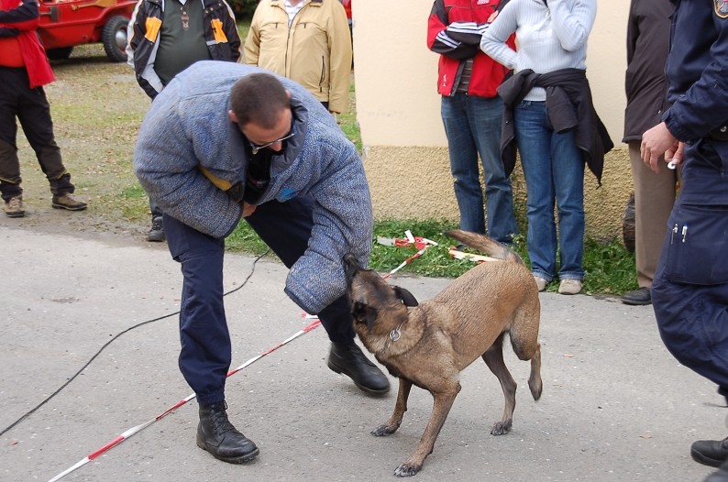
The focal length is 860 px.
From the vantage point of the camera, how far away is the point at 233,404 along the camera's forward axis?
440cm

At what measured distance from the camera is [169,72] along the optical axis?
655 cm

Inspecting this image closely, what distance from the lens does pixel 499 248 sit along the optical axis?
166 inches

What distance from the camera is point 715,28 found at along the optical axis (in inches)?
123

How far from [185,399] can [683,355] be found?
2.46 m

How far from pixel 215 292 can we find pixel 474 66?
10.3 feet

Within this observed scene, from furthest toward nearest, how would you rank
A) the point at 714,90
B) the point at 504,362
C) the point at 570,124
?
the point at 570,124 → the point at 504,362 → the point at 714,90

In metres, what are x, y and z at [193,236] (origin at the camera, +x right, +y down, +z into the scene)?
(-0.76, -0.02, 3.79)

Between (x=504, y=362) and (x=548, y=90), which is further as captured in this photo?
(x=548, y=90)

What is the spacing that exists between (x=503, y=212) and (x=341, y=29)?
1926 mm

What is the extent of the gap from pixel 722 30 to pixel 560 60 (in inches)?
104

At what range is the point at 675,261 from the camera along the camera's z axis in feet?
10.8

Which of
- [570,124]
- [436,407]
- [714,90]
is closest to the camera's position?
[714,90]

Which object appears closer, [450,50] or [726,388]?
[726,388]

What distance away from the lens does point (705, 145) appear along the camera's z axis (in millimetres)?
3256

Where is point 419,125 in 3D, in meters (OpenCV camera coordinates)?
(0.45, -0.95, 6.98)

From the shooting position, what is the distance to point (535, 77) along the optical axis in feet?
18.6

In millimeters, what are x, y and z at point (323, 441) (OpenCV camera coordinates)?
(-192, 943, 4035)

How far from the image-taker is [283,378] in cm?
469

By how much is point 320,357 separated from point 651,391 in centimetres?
181

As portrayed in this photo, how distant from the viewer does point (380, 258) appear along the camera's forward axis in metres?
6.45

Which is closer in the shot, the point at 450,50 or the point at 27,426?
the point at 27,426

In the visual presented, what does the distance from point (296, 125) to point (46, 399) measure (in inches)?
85.7
